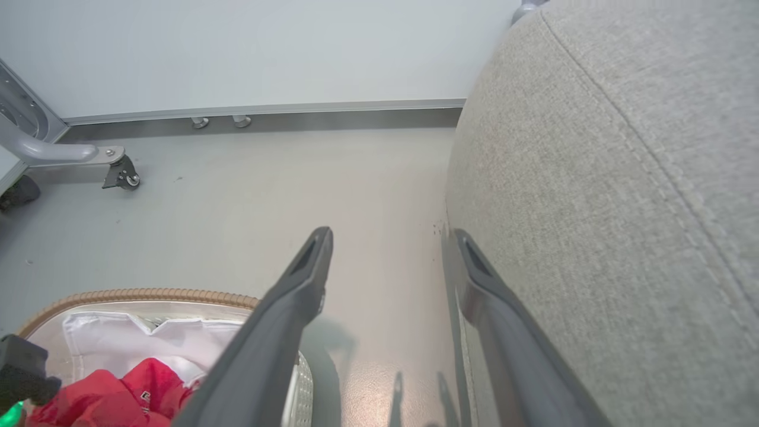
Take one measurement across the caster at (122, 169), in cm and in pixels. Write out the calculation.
Physical size ~ 6.2 cm
Edge pixels: (121, 187), (124, 155)
Apparent size = sqrt((124 - 121)**2 + (187 - 155)**2) = 32 px
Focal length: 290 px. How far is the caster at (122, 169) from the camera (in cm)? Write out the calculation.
Distance = focal length * physical size / apparent size = 290 * 6.2 / 32 = 56.2 cm
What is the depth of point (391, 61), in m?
0.501
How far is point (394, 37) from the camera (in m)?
0.469
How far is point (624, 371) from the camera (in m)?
0.094
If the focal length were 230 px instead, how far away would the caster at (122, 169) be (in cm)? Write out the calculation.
Distance = focal length * physical size / apparent size = 230 * 6.2 / 32 = 44.6 cm
